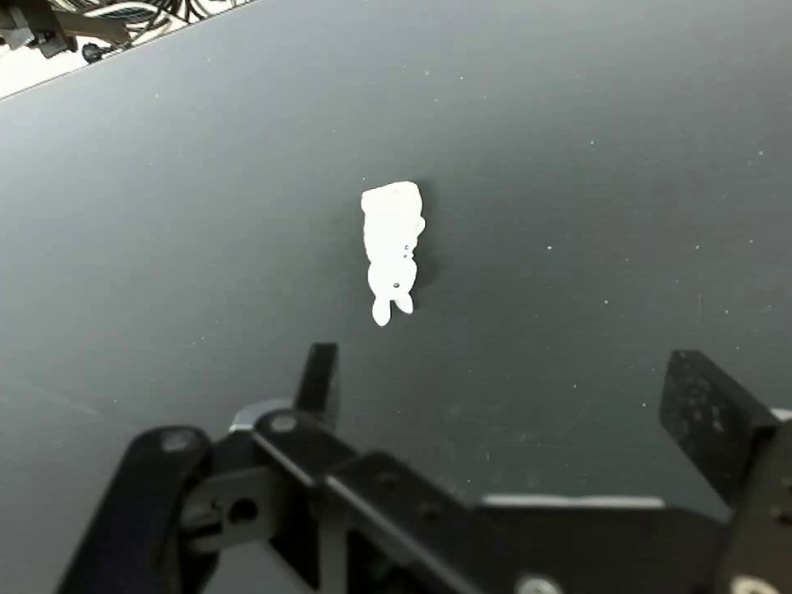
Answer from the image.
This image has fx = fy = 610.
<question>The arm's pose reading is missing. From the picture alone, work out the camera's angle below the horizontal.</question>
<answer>67°</answer>
